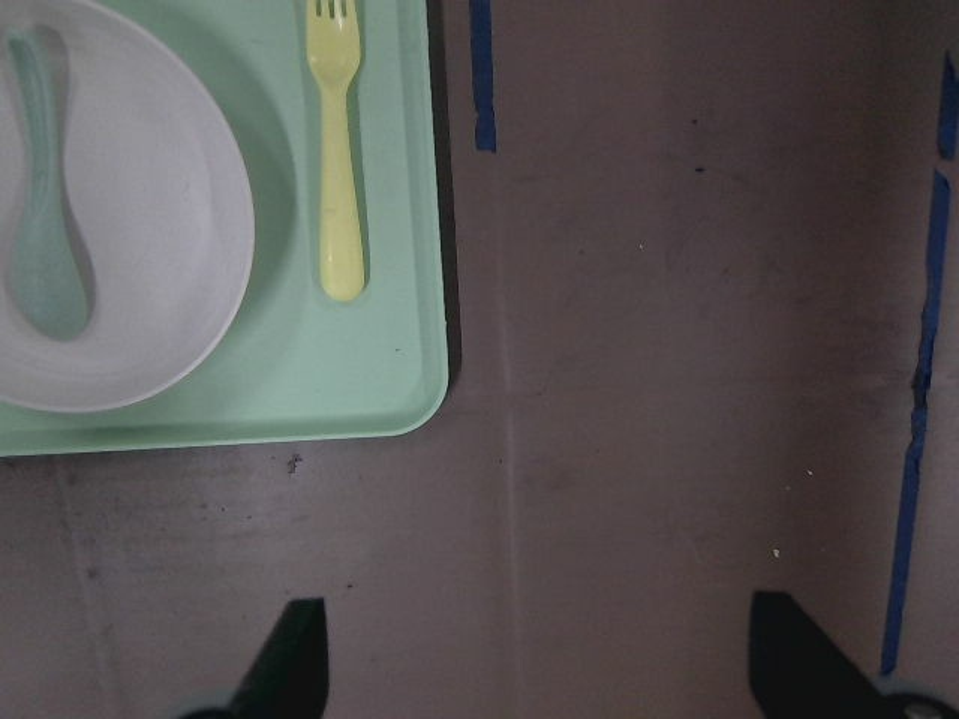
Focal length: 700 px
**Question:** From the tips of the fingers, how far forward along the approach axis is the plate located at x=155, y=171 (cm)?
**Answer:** The fingertips would come level with the plate located at x=155, y=171 after a forward move of 19.7 cm.

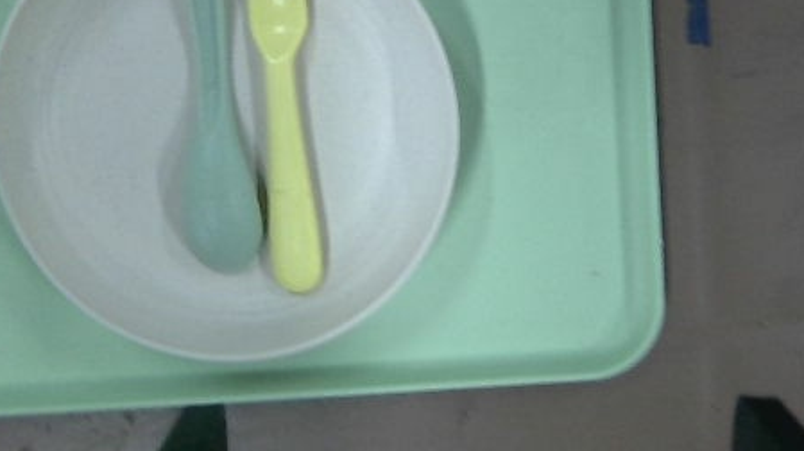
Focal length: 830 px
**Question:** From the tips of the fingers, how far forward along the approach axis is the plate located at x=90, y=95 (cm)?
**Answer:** The fingertips would come level with the plate located at x=90, y=95 after a forward move of 21.0 cm.

